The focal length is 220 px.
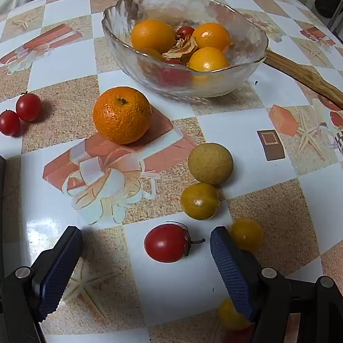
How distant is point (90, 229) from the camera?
0.118 metres

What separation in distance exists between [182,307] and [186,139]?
0.108 metres

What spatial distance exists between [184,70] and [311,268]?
0.159m

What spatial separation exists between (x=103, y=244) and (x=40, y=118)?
10.9 centimetres

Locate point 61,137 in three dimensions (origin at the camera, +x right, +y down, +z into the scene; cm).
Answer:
(-7.7, -2.5, 13.7)

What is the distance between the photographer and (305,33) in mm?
250

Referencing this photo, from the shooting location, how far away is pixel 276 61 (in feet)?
0.615

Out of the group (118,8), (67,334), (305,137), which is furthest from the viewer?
(305,137)

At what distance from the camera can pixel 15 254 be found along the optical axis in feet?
0.340

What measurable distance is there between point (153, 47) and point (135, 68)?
1.65 inches

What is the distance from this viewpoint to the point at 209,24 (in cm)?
15.3

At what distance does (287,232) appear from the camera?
13.0cm

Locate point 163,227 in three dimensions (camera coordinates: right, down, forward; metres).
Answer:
(-0.004, 0.029, 0.109)

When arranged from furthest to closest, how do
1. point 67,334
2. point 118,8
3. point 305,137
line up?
1. point 305,137
2. point 118,8
3. point 67,334

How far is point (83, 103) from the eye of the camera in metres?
0.150

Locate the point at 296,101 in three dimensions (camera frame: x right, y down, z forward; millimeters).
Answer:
(125, -67, 178)

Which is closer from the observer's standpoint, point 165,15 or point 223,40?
point 223,40

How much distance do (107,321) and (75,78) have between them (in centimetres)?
18.4

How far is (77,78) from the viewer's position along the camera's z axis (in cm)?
15.9

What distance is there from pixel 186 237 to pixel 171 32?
15.6 centimetres

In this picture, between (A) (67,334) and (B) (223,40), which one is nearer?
(A) (67,334)

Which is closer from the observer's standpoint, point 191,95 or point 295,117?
point 191,95

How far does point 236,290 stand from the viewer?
0.253 ft
